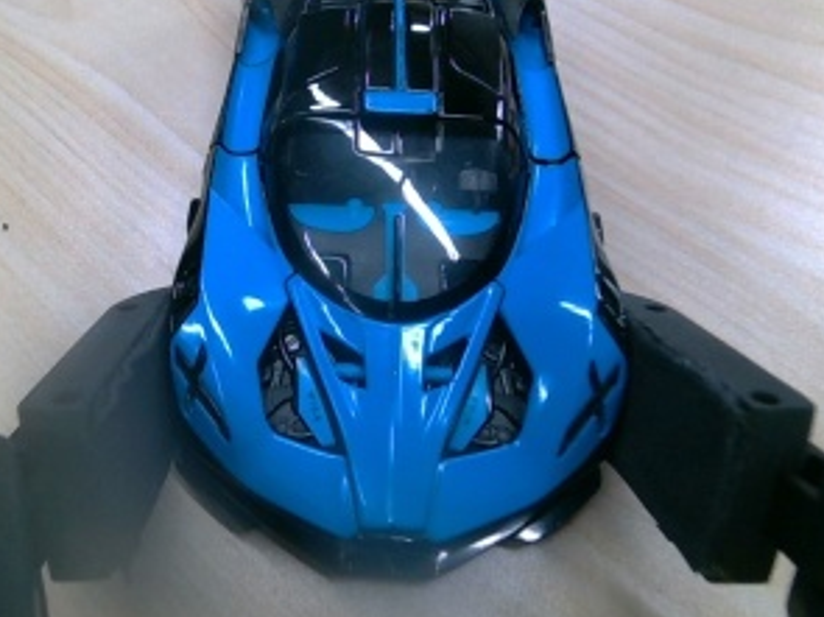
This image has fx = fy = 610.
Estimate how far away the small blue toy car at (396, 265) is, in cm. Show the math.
Physical size ≈ 5.8 cm
Endpoints: (180, 265), (607, 265)
Size in pixels = 607 − 180 = 427 px
Distance = focal length × physical size / size in pixels = 610 × 5.8 / 427 = 8.3 cm
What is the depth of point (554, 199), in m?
0.085
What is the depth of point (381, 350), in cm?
8.6
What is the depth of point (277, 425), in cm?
8.4
